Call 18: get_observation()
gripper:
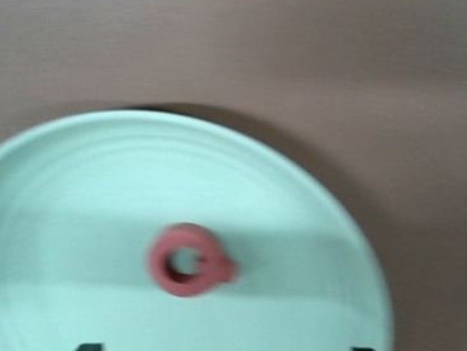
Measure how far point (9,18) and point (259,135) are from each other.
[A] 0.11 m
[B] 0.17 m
[A] 0.11 m
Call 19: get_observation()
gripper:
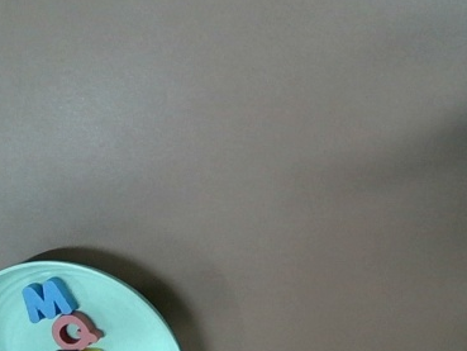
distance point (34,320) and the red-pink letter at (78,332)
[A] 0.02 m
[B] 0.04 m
[B] 0.04 m
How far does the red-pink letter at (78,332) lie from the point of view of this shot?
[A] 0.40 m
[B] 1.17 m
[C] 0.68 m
[A] 0.40 m
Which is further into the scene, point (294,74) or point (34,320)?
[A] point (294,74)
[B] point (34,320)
[B] point (34,320)
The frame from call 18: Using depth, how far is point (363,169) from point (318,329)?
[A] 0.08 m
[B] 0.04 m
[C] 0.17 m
[A] 0.08 m
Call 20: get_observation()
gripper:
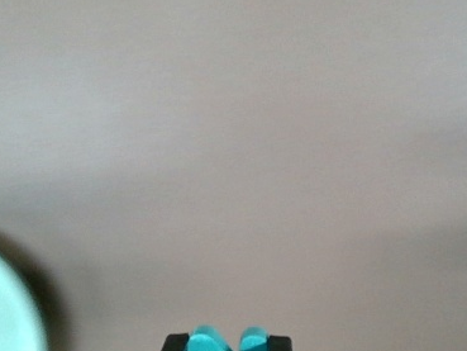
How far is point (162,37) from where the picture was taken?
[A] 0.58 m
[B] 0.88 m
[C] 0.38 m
[C] 0.38 m
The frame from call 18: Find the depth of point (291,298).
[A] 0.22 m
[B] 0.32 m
[A] 0.22 m
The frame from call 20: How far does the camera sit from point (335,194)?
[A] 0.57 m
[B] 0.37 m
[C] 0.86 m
[B] 0.37 m
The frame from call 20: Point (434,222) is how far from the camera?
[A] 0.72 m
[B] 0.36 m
[B] 0.36 m
